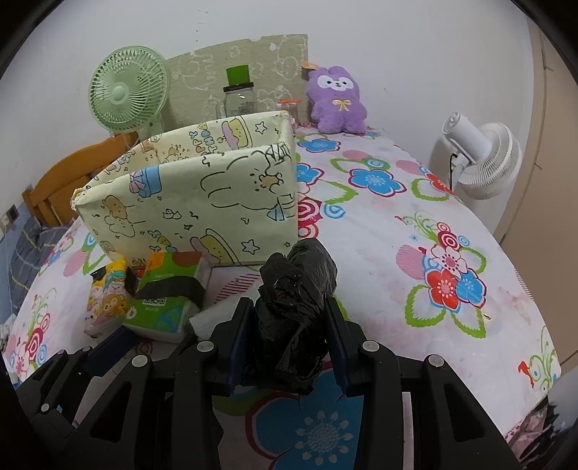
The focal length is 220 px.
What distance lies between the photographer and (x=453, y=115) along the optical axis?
0.43m

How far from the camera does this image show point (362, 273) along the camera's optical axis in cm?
17.0

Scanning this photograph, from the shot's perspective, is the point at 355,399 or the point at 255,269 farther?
the point at 255,269

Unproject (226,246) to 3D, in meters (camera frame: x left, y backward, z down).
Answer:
(0.046, -0.165, -0.001)

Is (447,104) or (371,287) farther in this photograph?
(447,104)

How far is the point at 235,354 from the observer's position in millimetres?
76

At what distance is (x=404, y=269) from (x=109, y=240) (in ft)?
0.85

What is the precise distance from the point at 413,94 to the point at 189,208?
2.437 feet

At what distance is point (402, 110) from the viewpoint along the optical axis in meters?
0.54

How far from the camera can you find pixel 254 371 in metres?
0.09

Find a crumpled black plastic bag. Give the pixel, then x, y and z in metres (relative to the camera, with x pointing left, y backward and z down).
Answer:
[294,311], at (-0.003, -0.094, 0.027)

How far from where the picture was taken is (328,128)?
45.3 cm

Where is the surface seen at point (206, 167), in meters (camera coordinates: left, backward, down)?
(0.047, -0.116, -0.046)

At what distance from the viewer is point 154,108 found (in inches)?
13.89

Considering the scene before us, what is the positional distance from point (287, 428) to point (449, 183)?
75.1 cm

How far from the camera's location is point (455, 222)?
206 mm

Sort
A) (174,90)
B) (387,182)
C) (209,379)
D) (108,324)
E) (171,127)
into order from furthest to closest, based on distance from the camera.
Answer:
(171,127) > (174,90) > (387,182) > (108,324) > (209,379)

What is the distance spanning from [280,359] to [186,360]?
4.0cm
